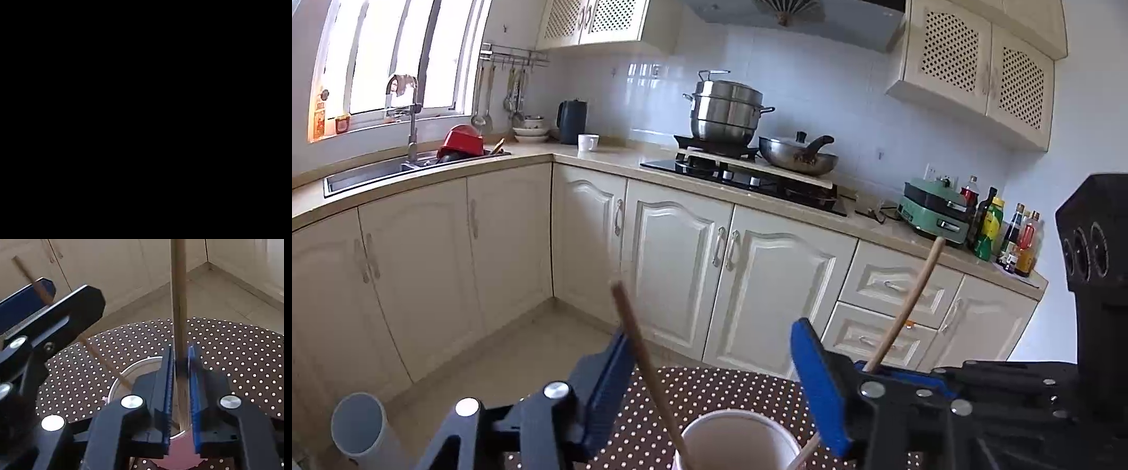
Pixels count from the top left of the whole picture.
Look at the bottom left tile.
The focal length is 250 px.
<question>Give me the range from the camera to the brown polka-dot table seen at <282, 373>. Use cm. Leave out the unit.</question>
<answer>30.2</answer>
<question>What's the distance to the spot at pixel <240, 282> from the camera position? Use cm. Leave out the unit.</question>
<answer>148.2</answer>
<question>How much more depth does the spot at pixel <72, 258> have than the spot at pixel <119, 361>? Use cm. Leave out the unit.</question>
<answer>79.9</answer>
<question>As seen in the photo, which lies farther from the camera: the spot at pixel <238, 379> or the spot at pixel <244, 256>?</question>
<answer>spot at pixel <244, 256></answer>
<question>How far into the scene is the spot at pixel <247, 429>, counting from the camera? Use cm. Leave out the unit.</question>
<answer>6.5</answer>
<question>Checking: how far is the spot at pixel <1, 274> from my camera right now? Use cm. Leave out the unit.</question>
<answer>104.6</answer>
